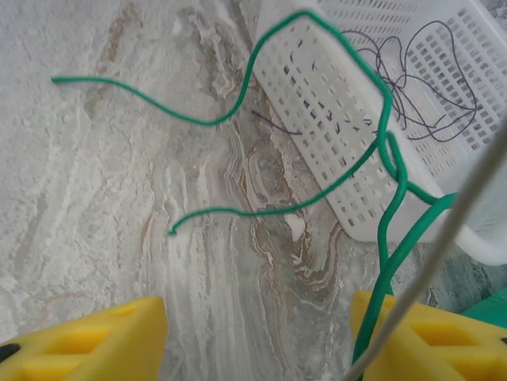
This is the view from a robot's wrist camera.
(1) Taking the teal basket seen at x=489, y=311 as reference, does the white basket seen at x=318, y=90 lie to the right or left of it in the picture?
Solution: left
(2) Down or up in the picture: which way must the white basket seen at x=318, y=90 go to end up at the teal basket seen at x=489, y=311?
Solution: down
